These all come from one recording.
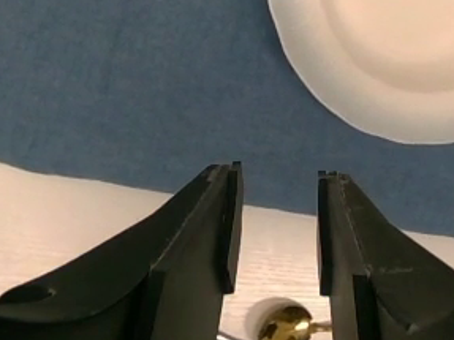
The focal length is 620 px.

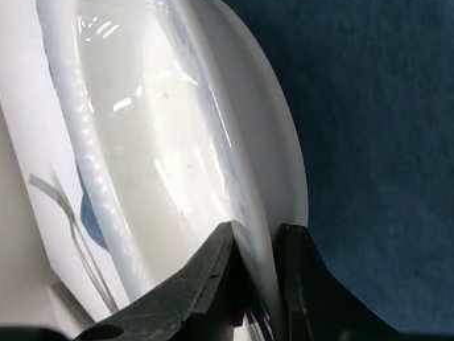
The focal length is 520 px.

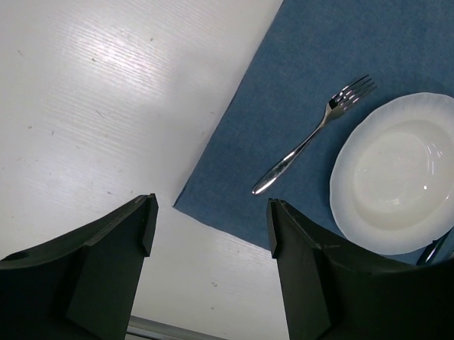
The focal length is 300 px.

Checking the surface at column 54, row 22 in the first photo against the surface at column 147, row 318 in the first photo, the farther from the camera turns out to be the surface at column 54, row 22 in the first photo.
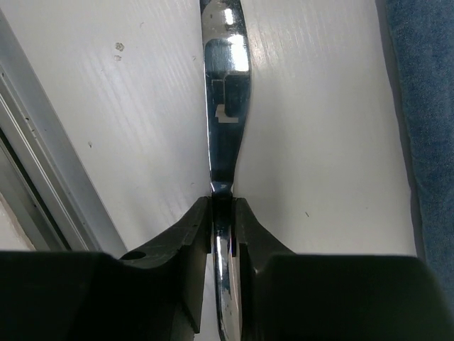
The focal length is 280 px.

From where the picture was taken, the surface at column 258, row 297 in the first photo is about 43 cm away.
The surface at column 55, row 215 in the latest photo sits 16 cm from the camera.
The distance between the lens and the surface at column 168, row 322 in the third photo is 42 cm.
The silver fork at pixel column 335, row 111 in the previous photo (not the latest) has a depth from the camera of 36 cm.
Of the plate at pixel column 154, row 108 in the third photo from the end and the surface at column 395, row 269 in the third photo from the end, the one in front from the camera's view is the surface at column 395, row 269 in the third photo from the end.
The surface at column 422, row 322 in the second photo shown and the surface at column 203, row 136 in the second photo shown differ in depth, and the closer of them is the surface at column 422, row 322 in the second photo shown.
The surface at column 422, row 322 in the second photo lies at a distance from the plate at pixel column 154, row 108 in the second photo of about 15 cm.
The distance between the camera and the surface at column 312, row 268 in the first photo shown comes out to 44 cm.
